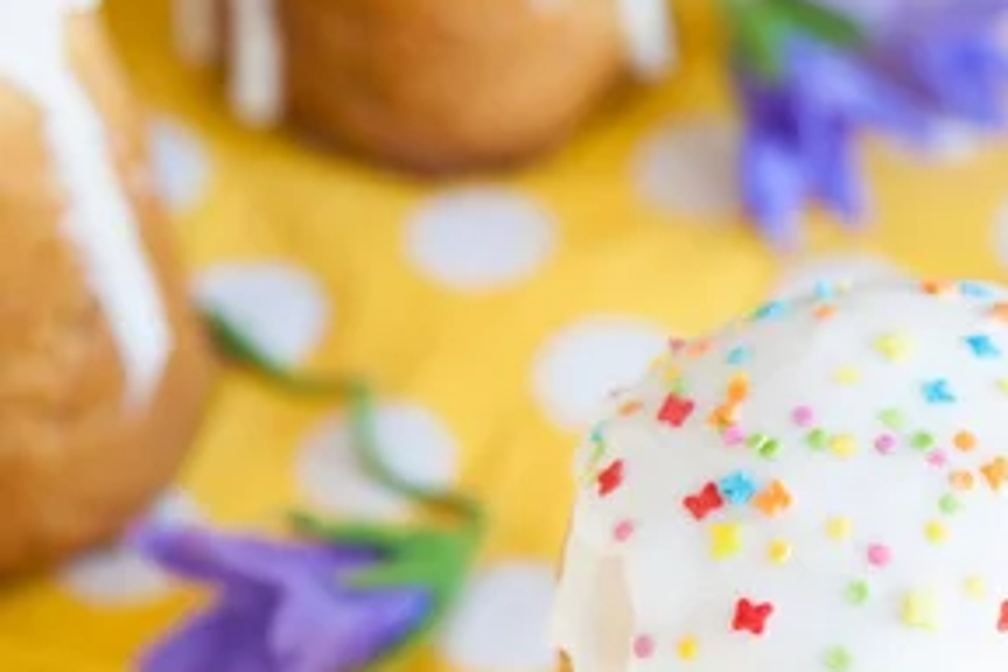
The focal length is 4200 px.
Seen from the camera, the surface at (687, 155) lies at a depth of 67 cm.
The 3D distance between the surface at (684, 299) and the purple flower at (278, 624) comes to 10 cm.
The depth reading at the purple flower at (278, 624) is 57 cm.
